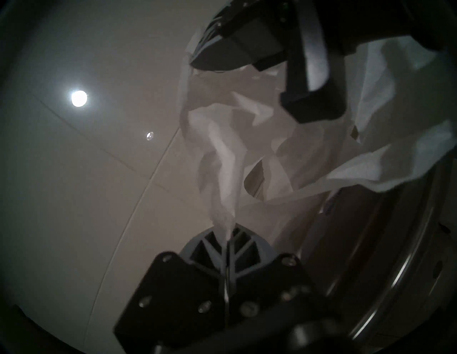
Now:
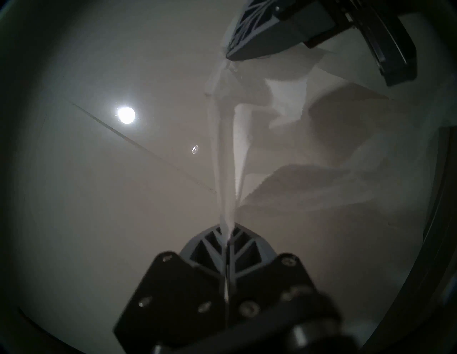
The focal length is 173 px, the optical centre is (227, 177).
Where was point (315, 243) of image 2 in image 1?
[166, 185]
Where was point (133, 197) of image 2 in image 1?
[64, 161]
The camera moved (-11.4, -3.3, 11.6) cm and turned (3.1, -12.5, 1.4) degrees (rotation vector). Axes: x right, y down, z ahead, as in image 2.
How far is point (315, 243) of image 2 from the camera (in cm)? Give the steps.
In image 1: (166, 185)
Lens distortion: small
Corrected for the turn = (166, 185) rotated by (-3.1, 12.5, -1.4) degrees = (206, 195)
Parallax in x = 206 - 315 = -109 px
Pixels from centre = 206 - 227 = -21 px
Depth = (focal length * move right - pixels from centre * move ahead) / parallax = (173 * (-11.4) - (-21) * 11.6) / (-109) = (-1972.2 - (-243.6)) / (-109) = -1728.6 / (-109) = 15.9 cm
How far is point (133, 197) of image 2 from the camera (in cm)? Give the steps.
In image 1: (64, 161)
Lens distortion: too large to triangulate
Depth by eye ~ 21.9 cm
